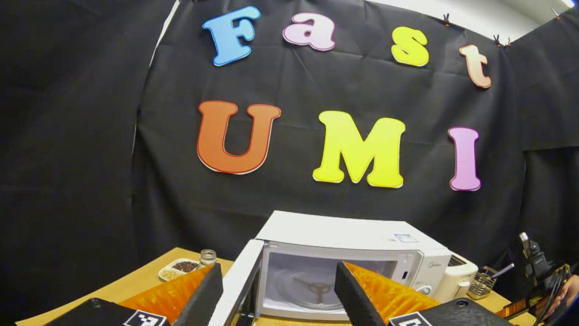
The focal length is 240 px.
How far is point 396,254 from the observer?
0.385 metres

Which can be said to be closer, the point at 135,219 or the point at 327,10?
the point at 135,219

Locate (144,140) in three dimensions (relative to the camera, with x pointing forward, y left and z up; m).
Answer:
(0.774, 0.550, 0.095)

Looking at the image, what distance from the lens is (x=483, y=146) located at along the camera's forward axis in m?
0.749

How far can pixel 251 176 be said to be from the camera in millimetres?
813

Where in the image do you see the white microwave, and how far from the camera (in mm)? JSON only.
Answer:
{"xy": [348, 241], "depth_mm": 431}

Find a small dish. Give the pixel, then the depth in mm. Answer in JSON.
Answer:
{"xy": [179, 266], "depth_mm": 564}

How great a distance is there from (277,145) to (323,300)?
58.1cm

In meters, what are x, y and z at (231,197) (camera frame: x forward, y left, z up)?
(0.804, 0.202, -0.136)

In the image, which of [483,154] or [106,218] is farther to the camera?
[483,154]

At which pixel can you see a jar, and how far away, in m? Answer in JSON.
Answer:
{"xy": [206, 256], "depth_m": 0.354}

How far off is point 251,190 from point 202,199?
0.591 feet

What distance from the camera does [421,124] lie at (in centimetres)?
81.1

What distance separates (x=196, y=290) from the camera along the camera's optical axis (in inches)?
3.83

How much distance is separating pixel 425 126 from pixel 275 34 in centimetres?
74.4

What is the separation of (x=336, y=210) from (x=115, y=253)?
85.9cm

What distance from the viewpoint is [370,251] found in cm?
38.8

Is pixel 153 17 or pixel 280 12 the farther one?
pixel 280 12

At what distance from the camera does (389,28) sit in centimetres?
85.5

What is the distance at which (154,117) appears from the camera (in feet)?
2.579
